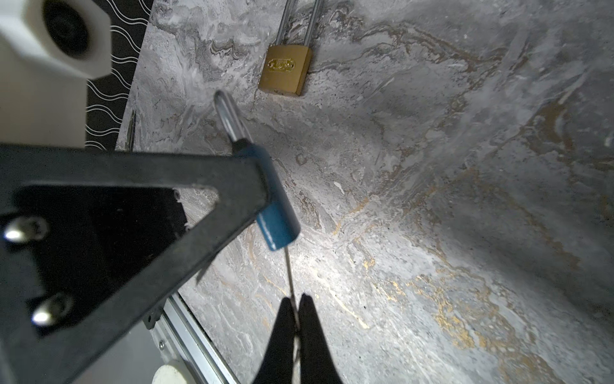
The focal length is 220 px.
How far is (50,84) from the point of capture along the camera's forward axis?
0.092 metres

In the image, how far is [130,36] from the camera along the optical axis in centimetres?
48.2

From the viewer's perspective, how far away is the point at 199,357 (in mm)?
283

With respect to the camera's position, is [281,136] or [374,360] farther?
[281,136]

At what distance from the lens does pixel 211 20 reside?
0.327 m

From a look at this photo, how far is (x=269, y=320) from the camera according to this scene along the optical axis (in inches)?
9.16

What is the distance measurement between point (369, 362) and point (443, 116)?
0.194m

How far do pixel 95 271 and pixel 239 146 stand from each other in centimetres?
5.9

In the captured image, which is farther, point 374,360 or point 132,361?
point 132,361

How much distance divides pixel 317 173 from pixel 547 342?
18.4 centimetres

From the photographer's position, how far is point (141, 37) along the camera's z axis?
1.636 ft

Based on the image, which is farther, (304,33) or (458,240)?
(304,33)

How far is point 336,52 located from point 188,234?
21.6 cm

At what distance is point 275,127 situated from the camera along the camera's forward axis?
0.247 meters

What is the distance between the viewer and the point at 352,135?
198 mm

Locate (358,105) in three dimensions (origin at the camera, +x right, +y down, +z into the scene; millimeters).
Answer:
(57, -70, 198)

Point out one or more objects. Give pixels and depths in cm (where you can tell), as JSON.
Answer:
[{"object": "thin silver key", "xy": [290, 277]}, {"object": "brass padlock", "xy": [285, 71], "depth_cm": 22.6}]

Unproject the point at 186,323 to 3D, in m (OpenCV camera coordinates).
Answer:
(-0.154, 0.180, 0.303)
